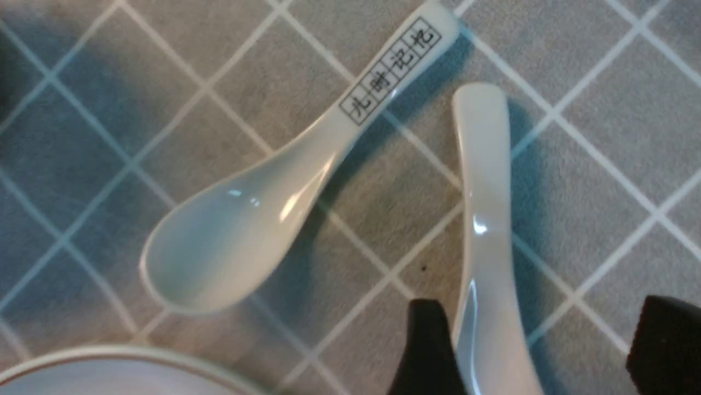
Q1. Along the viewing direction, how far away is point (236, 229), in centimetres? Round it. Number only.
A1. 17

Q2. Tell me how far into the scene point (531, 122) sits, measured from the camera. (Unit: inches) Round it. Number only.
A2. 7

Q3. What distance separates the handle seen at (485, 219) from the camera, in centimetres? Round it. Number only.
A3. 17

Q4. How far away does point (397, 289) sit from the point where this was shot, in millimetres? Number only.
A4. 172

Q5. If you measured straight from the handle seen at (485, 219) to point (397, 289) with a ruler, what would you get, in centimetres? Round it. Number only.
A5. 4

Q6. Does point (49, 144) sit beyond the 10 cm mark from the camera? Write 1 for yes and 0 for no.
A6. 1

